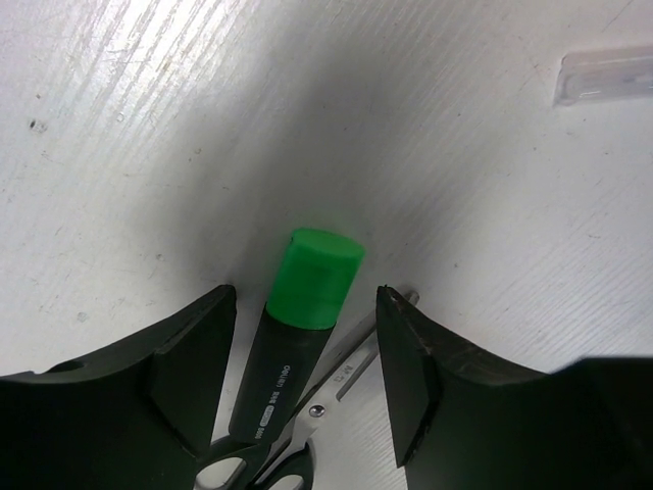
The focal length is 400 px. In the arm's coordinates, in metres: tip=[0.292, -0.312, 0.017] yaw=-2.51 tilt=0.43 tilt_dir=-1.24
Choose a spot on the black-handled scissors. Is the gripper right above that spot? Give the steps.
Black-handled scissors: pixel (266, 463)
Where the gripper would land: (304, 293)
Gap right in the picture ≈ -0.020 m
Gap up in the picture ≈ -0.104 m
Picture right, in the arm's axes = (cos(yaw), sin(yaw)) = (cos(-2.51), sin(-2.51)) = (-0.807, -0.590)
Picture up, in the arm's axes = (-sin(yaw), cos(yaw)) = (0.590, -0.807)
Move = gap right × picture right + gap up × picture up = -0.020 × (-0.807, -0.590) + (-0.104) × (0.590, -0.807) = (-0.045, 0.096) m
New position = tip + move = (0.292, -0.312) + (-0.045, 0.096) = (0.247, -0.216) m
Distance to move = √((-0.045)² + 0.096²) = 0.106 m
Lined up (within 0.02 m)? 0.106 ≥ 0.02, so no
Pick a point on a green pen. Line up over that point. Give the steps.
Green pen: pixel (320, 264)
Where the gripper would land: (304, 293)
Gap right in the picture ≈ 0.005 m
Gap up in the picture ≈ 0.019 m
Picture right, in the arm's axes = (cos(yaw), sin(yaw)) = (cos(-2.51), sin(-2.51)) = (-0.807, -0.590)
Picture up, in the arm's axes = (-sin(yaw), cos(yaw)) = (0.590, -0.807)
Move = gap right × picture right + gap up × picture up = 0.005 × (-0.807, -0.590) + 0.019 × (0.590, -0.807) = (0.007, -0.018) m
New position = tip + move = (0.292, -0.312) + (0.007, -0.018) = (0.299, -0.330) m
Distance to move = √(0.007² + (-0.018)²) = 0.019 m
Already lined up (within 0.02 m)? 0.019 < 0.02, so yes
